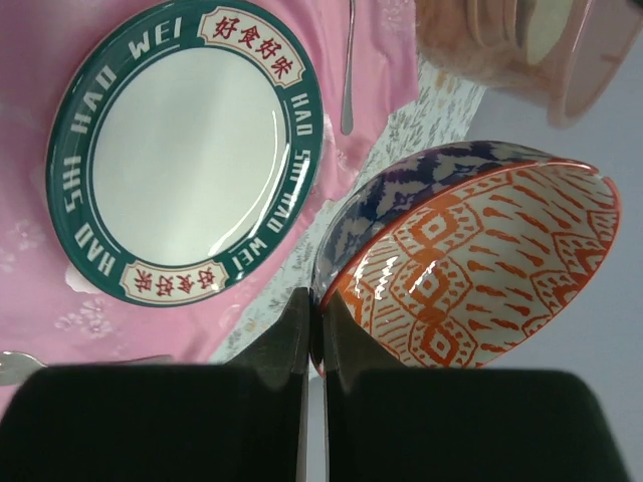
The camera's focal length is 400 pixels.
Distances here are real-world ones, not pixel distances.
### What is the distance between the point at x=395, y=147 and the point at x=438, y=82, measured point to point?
The distance is about 0.101 metres.

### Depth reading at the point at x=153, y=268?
About 0.263 metres.

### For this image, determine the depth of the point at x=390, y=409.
Maybe 0.031 metres.

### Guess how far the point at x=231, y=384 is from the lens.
Estimated at 0.033 metres.

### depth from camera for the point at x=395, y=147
The depth is 0.477 metres.

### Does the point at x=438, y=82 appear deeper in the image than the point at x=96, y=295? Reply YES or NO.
YES.

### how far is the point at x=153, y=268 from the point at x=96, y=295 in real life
Best guess: 0.037 metres.

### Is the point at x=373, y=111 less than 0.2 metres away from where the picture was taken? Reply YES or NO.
NO.

